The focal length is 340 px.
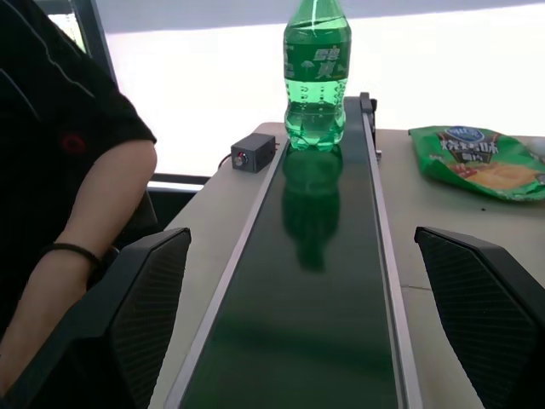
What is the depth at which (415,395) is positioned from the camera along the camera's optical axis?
0.130 metres

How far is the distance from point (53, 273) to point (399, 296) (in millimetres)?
326

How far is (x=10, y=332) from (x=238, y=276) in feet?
0.865

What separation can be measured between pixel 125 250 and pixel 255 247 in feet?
0.474

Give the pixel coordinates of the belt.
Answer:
[315, 281]

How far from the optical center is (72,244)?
358mm

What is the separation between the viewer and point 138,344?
0.066 m

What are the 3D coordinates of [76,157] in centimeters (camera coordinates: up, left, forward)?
(6.6, 26.6, 45.0)

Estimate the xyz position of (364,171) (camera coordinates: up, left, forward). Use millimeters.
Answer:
(32, -86, 318)

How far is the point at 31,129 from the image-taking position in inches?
15.91

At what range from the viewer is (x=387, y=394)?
5.20 inches

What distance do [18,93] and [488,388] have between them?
0.499m

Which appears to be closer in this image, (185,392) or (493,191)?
(185,392)

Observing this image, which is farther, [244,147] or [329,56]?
[244,147]

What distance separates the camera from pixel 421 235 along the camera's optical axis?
0.336 ft

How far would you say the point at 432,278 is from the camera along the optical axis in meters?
0.096

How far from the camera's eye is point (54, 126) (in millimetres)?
424

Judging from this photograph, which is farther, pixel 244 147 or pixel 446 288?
pixel 244 147
